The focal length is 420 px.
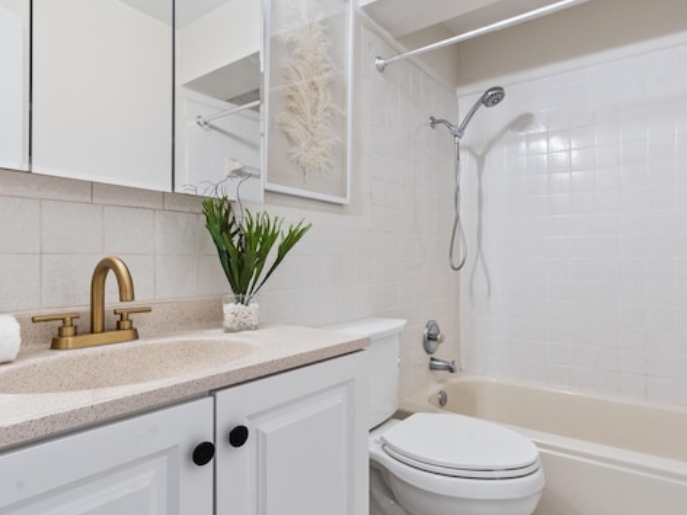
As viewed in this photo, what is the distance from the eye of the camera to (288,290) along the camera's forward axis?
4.66ft

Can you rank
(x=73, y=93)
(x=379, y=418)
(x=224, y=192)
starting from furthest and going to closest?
(x=379, y=418)
(x=224, y=192)
(x=73, y=93)

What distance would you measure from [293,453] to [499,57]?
2356mm

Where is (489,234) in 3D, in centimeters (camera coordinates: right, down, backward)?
(85, -13, -234)

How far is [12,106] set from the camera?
0.89 m

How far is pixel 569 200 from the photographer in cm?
207

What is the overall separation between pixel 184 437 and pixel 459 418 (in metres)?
1.14

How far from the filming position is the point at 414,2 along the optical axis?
1681mm

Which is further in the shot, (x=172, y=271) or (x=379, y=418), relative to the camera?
(x=379, y=418)

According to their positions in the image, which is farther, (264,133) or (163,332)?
(264,133)

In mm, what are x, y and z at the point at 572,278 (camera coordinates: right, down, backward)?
(1200, 111, -2059)

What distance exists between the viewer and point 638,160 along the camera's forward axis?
6.20ft

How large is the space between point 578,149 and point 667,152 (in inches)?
15.3

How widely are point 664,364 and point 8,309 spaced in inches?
93.2

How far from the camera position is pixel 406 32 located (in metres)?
1.90

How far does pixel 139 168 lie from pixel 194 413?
0.67m

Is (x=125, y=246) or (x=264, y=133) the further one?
(x=264, y=133)

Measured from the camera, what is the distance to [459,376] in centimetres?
226

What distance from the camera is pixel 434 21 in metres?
1.80

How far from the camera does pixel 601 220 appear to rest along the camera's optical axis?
1.98m

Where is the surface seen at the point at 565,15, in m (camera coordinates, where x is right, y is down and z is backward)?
(1.17, -1.28, -2.10)

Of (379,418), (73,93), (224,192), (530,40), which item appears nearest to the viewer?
(73,93)

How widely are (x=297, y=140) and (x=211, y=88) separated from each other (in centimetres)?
33
